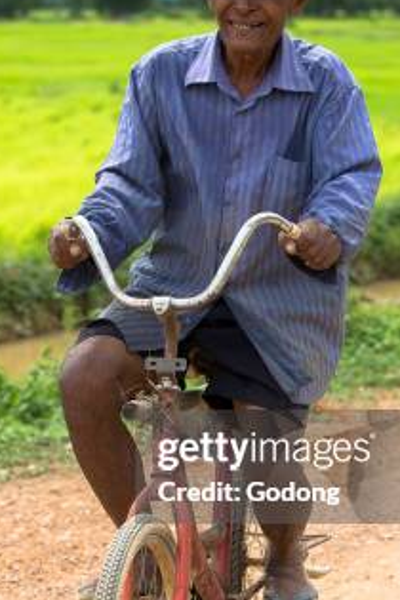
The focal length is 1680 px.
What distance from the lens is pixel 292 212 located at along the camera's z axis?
3708mm

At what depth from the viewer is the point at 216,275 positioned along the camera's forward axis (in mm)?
3355

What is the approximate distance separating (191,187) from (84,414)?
1.92ft

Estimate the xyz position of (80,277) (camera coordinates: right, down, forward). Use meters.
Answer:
(-0.25, -0.05, 3.58)

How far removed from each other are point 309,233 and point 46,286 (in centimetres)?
902

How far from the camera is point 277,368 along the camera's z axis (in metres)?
3.65

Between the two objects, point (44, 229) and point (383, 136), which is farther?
point (383, 136)

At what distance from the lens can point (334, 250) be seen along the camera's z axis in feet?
11.2

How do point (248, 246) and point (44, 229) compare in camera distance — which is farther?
point (44, 229)

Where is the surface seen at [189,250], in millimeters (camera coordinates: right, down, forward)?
(-23, -110, 3724)

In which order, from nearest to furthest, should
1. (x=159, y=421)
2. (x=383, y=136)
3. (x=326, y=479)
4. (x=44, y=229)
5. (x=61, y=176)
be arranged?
(x=159, y=421)
(x=326, y=479)
(x=44, y=229)
(x=61, y=176)
(x=383, y=136)

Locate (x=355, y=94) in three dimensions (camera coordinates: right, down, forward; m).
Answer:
(0.35, -0.46, 3.74)

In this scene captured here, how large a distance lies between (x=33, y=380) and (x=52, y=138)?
12.3m

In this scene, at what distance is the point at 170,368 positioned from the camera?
3.31 metres

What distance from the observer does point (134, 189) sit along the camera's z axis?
12.1 feet

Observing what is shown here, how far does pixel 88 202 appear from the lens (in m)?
3.59

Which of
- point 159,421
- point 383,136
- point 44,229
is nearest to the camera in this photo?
point 159,421

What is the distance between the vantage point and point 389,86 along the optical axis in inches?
1094

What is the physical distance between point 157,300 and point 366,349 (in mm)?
6107

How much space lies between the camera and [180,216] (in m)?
3.74

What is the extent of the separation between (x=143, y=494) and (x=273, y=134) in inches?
34.1

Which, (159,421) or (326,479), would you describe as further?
(326,479)

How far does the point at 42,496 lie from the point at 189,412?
8.91 feet
